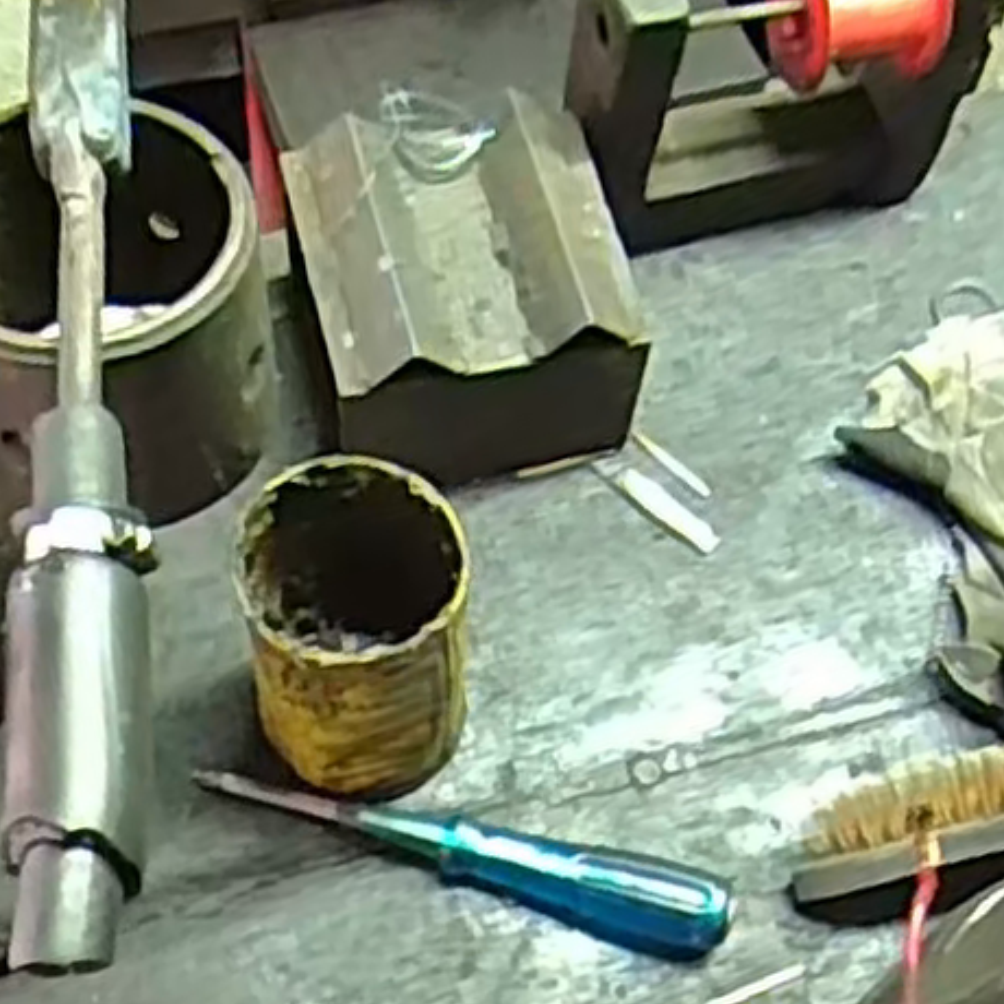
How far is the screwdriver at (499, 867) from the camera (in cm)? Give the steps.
Edge pixels: (194, 781), (732, 916)
Actual span across the line of sight ≈ 19.8 cm
Span in pixels = √((732 − 194)² + (916 − 781)²) = 555 px
Focal length ≈ 1530 px
Distance = focal length × actual span / span in pixels = 1530 × 19.8 / 555 = 54.6 cm
